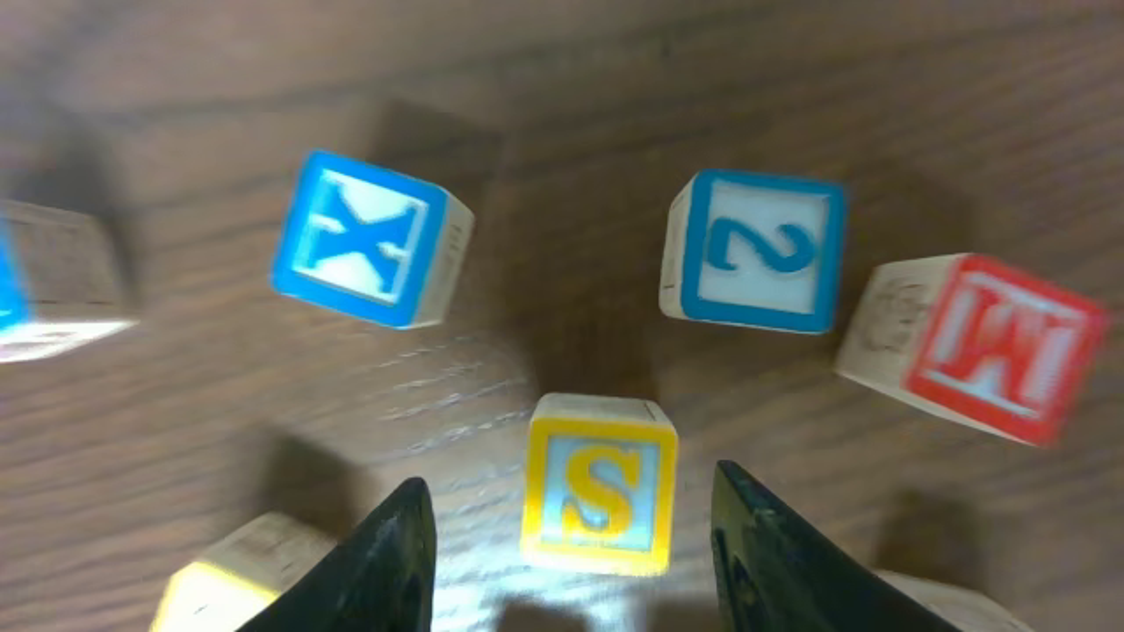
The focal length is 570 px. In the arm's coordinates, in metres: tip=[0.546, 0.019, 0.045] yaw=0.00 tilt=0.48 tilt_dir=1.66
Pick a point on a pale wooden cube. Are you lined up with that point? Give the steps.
Pale wooden cube: pixel (64, 306)
Where the gripper would land: (559, 496)
Gap right in the image ≈ -0.116 m
Gap up in the image ≈ 0.037 m
Image right, in the arm's axes = (cos(yaw), sin(yaw)) = (cos(0.00), sin(0.00)) = (1.000, 0.000)
Image up, in the arm's axes = (-sin(yaw), cos(yaw)) = (0.000, 1.000)
Move = gap right * image right + gap up * image up = -0.116 * (1.000, 0.000) + 0.037 * (0.000, 1.000) = (-0.116, 0.037) m
Target = tip + move = (0.546, 0.019) + (-0.116, 0.037) = (0.430, 0.056) m
Length of the move = sqrt((-0.116)^2 + 0.037^2) = 0.122 m
Lined up (within 0.02 m)? 0.122 >= 0.02, so no
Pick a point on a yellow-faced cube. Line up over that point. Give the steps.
Yellow-faced cube: pixel (603, 446)
Where the gripper would land: (559, 496)
Gap right in the image ≈ 0.008 m
Gap up in the image ≈ 0.010 m
Image right, in the arm's axes = (cos(yaw), sin(yaw)) = (cos(0.00), sin(0.00)) = (1.000, 0.000)
Image up, in the arm's axes = (-sin(yaw), cos(yaw)) = (0.000, 1.000)
Move = gap right * image right + gap up * image up = 0.008 * (1.000, 0.000) + 0.010 * (0.000, 1.000) = (0.008, 0.010) m
Target = tip + move = (0.546, 0.019) + (0.008, 0.010) = (0.554, 0.029) m
Length of the move = sqrt(0.008^2 + 0.010^2) = 0.013 m
Lined up to begin with (within 0.02 m)? 0.013 < 0.02, so yes
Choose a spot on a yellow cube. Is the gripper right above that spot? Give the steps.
Yellow cube: pixel (252, 567)
Where the gripper would land: (559, 496)
Gap right in the image ≈ -0.068 m
Gap up in the image ≈ -0.020 m
Image right, in the arm's axes = (cos(yaw), sin(yaw)) = (cos(0.00), sin(0.00)) = (1.000, 0.000)
Image up, in the arm's axes = (-sin(yaw), cos(yaw)) = (0.000, 1.000)
Move = gap right * image right + gap up * image up = -0.068 * (1.000, 0.000) + (-0.020) * (0.000, 1.000) = (-0.068, -0.020) m
Target = tip + move = (0.546, 0.019) + (-0.068, -0.020) = (0.478, -0.001) m
Length of the move = sqrt((-0.068)^2 + (-0.020)^2) = 0.071 m
Lined up (within 0.02 m)? 0.071 >= 0.02, so no
